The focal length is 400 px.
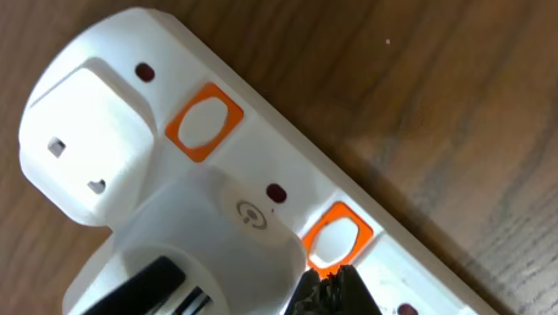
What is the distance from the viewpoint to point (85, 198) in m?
0.137

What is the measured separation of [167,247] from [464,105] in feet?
0.321

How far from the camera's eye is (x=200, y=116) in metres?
0.126

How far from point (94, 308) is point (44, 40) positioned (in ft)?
0.410

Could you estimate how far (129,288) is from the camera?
0.283 ft

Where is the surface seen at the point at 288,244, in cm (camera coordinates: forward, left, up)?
(10.5, -0.3, -2.3)

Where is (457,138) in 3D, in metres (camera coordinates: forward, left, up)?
(0.126, -0.059, 0.006)

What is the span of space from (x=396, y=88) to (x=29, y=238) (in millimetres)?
174

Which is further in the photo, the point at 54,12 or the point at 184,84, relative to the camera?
the point at 54,12

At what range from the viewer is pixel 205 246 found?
3.77 inches

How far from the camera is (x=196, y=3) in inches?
5.59

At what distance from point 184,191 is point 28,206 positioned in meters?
0.122

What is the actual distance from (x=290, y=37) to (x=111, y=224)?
87 mm

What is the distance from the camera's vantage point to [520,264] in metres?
0.127

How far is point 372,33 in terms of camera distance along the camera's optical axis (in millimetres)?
126

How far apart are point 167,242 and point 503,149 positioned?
0.106 meters

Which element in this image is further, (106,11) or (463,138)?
(106,11)

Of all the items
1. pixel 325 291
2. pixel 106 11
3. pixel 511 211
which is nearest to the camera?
pixel 325 291

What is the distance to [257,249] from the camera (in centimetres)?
9.9

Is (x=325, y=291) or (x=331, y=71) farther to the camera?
(x=331, y=71)

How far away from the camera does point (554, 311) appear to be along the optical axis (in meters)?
0.126

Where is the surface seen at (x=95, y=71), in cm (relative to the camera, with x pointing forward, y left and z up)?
(12.7, 5.6, 2.6)

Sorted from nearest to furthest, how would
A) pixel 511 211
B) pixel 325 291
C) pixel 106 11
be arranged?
1. pixel 325 291
2. pixel 511 211
3. pixel 106 11
